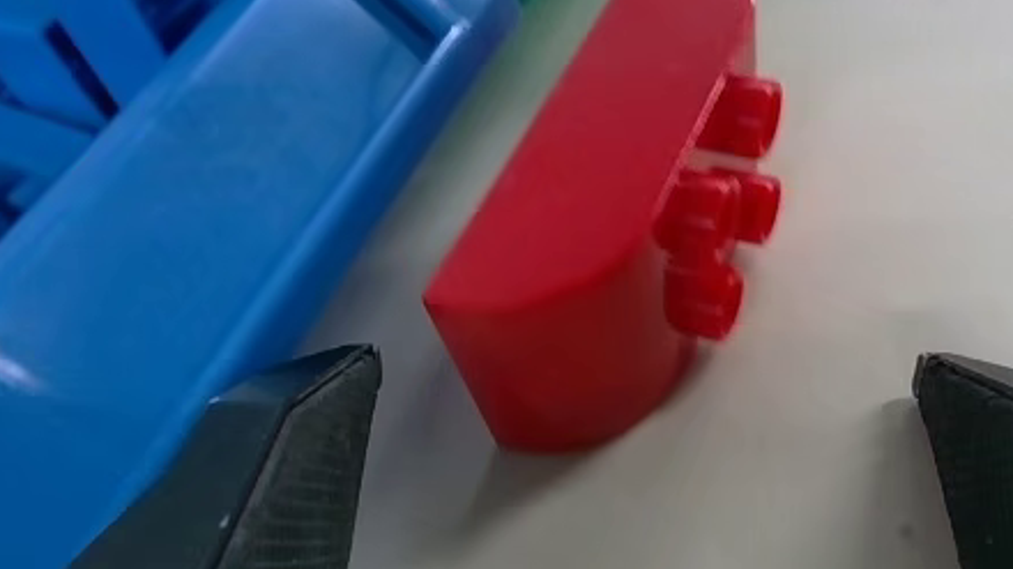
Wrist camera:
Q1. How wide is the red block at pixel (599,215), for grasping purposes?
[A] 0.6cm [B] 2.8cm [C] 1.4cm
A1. B

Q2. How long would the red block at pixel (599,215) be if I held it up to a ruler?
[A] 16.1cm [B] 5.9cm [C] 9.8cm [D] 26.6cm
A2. B

